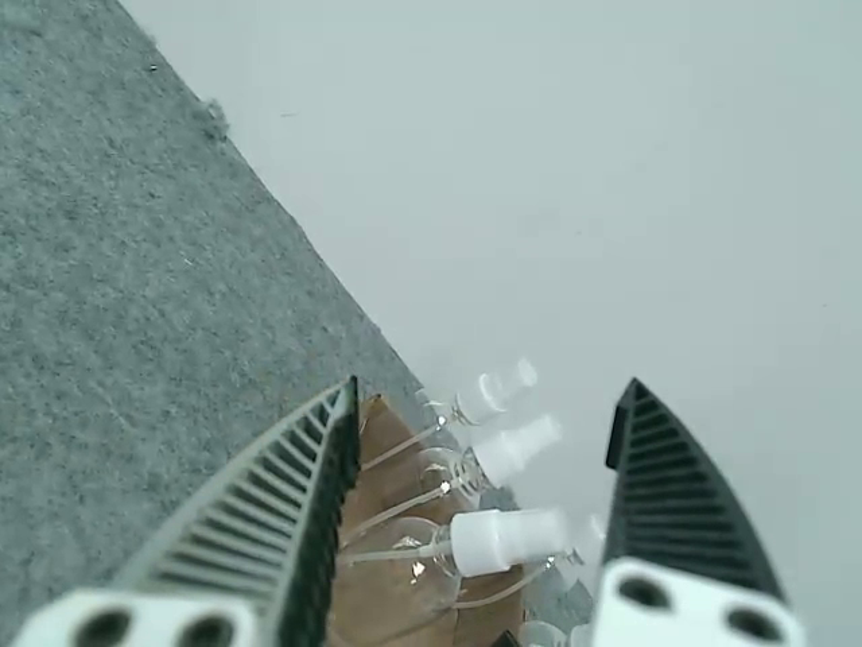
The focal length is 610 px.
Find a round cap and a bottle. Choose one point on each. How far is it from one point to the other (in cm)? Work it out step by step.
Round cap: at (504, 454), depth: about 26.9 cm
Bottle: at (399, 573), depth: about 23.5 cm
Gap in the image plane: about 5.9 cm
Depth gap = 26.9 - 23.5 = 3.4 cm
Total distance = sqrt(gap in the image plane^2 + depth gap^2) = sqrt(5.9^2 + 3.4^2) = 6.8 cm
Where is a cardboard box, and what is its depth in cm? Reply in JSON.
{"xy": [477, 620], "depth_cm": 38.5}
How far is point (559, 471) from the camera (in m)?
0.54
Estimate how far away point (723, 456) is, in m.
0.51
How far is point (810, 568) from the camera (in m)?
0.53
